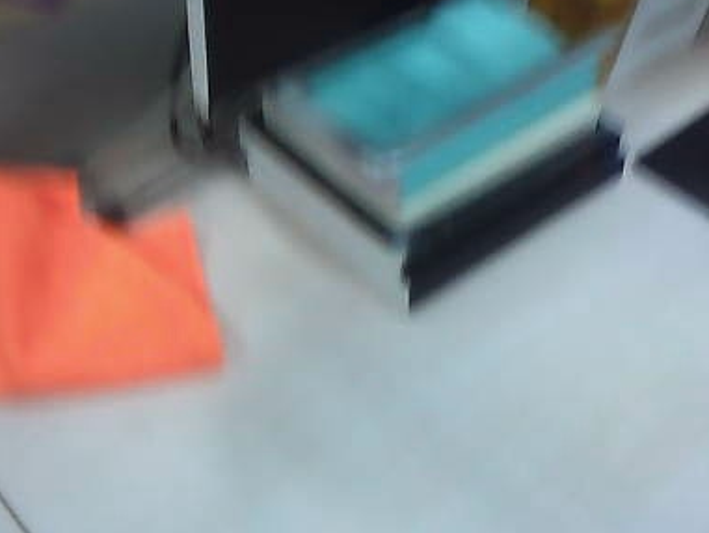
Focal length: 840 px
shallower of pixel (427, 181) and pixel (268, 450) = pixel (268, 450)
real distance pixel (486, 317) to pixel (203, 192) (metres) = 0.277
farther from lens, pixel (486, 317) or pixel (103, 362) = pixel (486, 317)
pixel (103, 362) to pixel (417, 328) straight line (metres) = 0.244
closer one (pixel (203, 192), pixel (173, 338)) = pixel (173, 338)
